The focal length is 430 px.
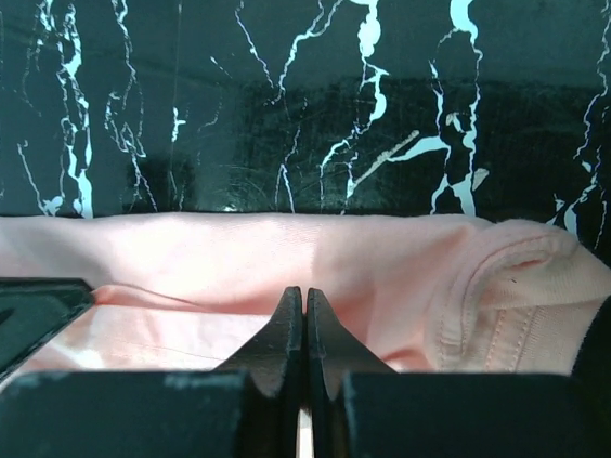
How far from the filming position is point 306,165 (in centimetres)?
17.8

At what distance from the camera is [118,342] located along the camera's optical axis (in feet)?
0.729

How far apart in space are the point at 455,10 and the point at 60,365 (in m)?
0.276

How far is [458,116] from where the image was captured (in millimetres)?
148

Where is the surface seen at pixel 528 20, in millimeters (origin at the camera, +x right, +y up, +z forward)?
(71, 66, 135)

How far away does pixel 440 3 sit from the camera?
0.146 m

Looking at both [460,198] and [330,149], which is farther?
[330,149]

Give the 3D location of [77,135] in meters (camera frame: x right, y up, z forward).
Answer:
(-0.130, 0.053, 0.242)

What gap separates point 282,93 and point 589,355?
15.0 cm

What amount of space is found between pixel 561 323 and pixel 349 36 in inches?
4.94

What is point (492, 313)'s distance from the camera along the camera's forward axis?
0.457ft

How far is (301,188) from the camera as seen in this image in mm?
180

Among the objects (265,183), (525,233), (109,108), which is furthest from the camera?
(109,108)

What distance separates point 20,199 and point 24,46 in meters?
0.095

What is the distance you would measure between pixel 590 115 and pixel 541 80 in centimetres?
1.9

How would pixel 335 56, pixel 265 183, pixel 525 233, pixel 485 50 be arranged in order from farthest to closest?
pixel 265 183, pixel 335 56, pixel 485 50, pixel 525 233

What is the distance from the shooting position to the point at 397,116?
0.158 metres

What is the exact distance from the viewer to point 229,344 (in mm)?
193

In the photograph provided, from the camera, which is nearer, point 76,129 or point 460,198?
point 460,198

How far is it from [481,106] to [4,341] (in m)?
0.234

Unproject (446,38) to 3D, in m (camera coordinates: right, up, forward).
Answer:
(0.049, 0.066, 0.146)

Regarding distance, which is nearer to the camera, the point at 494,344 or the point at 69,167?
the point at 494,344

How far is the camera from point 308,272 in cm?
16.7
